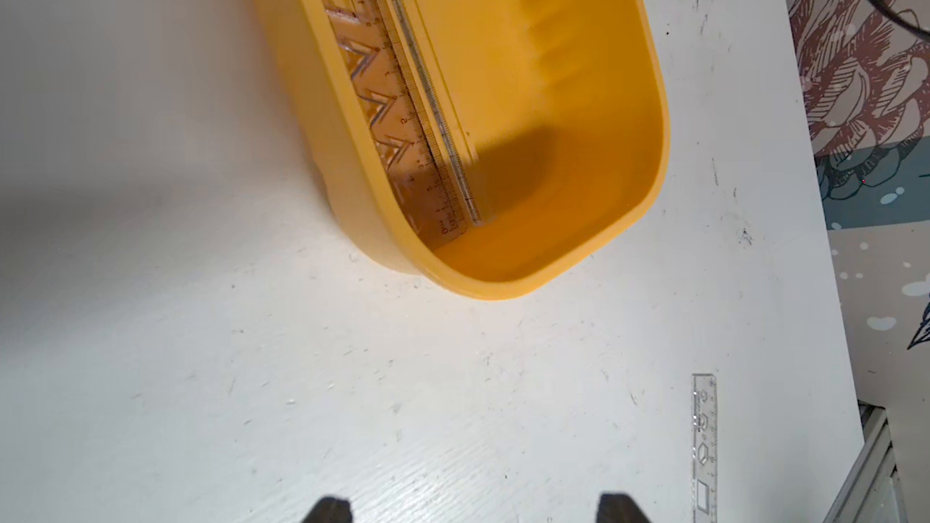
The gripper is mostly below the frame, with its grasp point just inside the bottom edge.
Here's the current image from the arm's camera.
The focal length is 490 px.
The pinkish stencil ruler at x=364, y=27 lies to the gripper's left.
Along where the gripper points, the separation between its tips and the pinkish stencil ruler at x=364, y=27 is 0.16m.
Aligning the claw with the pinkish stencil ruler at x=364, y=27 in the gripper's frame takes 0.05m to the left and 0.07m up.
